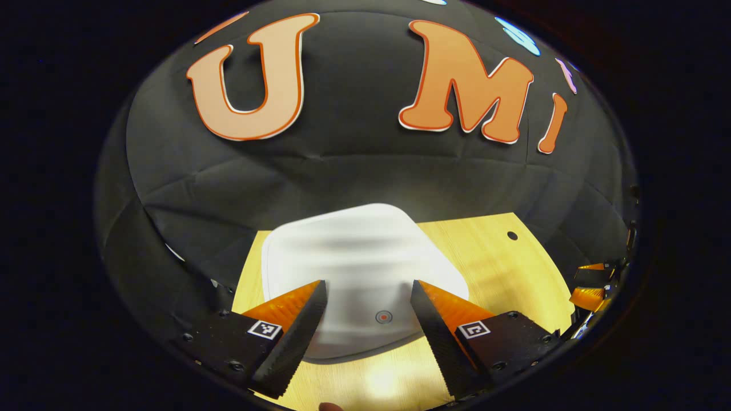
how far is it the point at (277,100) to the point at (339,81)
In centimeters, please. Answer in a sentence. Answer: The direct distance between the point at (277,100) and the point at (339,81) works out to 11.9 centimeters.
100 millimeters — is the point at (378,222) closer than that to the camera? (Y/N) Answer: N
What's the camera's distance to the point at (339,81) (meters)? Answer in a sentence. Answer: The estimated depth of the point at (339,81) from the camera is 0.240 meters.
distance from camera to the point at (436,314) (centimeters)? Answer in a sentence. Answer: From the viewpoint of this photo, the point at (436,314) is 9.3 centimeters away.
